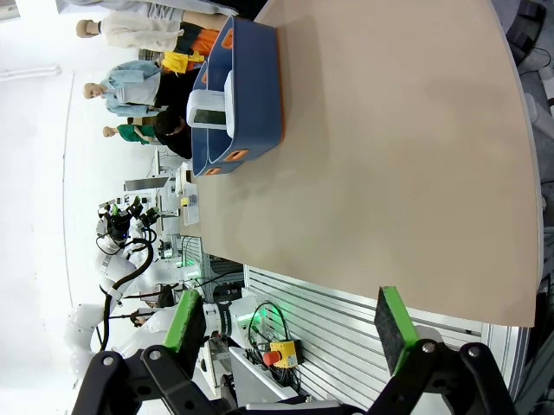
closer to camera (the basket at (250,103) vs the clock at (210,110)): basket
camera range to the point at (108,32) (feet): 5.8
range to the point at (286,77) (feet): 1.7
measured depth of the point at (81,177) (feet): 14.1
depth order the point at (419,78) vs the point at (80,95) - farther: point at (80,95)
dist the point at (286,77) to the basket at (250,103) (feet): 0.3
